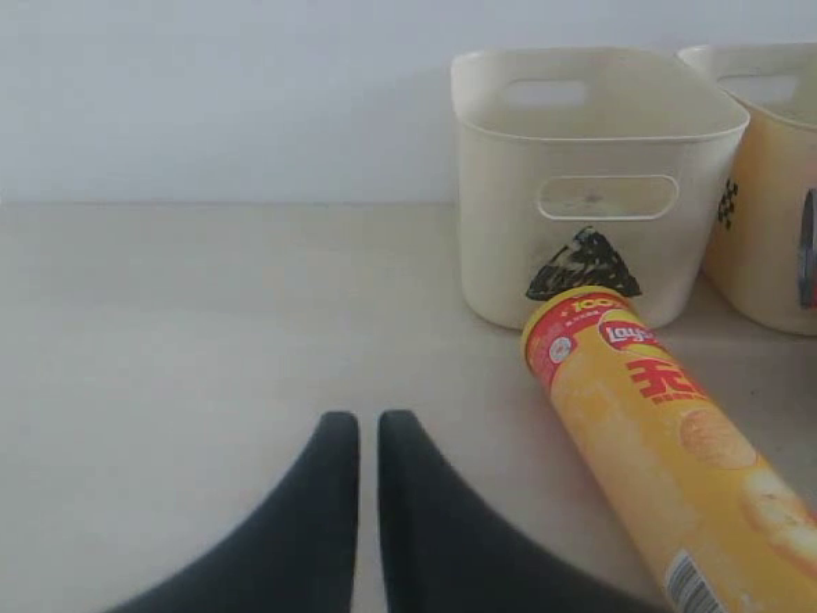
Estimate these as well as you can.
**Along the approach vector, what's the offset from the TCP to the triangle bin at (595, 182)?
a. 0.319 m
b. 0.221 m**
a

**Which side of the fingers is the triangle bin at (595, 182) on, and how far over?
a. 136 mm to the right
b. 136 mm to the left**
a

